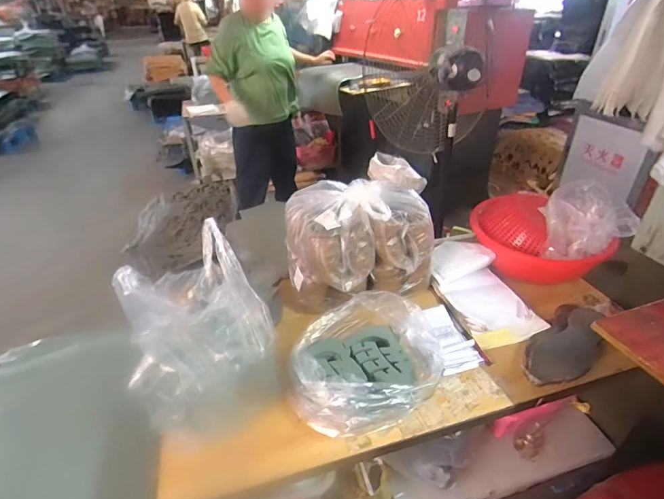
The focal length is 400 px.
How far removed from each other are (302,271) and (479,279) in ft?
1.692

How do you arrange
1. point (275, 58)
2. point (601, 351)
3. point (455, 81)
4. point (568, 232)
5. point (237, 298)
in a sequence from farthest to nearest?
point (275, 58) > point (455, 81) > point (568, 232) > point (601, 351) > point (237, 298)

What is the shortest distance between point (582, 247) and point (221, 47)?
7.121ft

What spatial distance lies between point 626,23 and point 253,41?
198.4 cm

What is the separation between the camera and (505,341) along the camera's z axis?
3.403ft

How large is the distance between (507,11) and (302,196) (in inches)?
73.40

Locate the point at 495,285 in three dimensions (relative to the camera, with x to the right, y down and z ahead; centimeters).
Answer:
(48.2, 10.9, 113.7)

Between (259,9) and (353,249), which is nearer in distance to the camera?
(353,249)

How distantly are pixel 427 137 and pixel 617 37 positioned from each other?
93.7cm

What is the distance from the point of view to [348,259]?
3.357 feet

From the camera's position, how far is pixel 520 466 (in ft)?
3.765

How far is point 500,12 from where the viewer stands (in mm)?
2267

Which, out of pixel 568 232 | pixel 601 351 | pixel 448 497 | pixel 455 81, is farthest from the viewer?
pixel 455 81

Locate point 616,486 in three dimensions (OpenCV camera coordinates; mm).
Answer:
(659, 549, 859)

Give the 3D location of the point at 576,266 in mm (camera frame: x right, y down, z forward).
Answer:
(698, 50, 1098)

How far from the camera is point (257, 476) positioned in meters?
0.721

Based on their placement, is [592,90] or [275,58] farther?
[275,58]

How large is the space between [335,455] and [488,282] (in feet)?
2.200

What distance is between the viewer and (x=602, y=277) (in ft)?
3.762

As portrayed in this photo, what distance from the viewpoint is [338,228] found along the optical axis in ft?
3.329

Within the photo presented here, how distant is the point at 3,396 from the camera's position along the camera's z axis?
1.110m

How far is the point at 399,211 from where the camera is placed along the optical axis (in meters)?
1.073
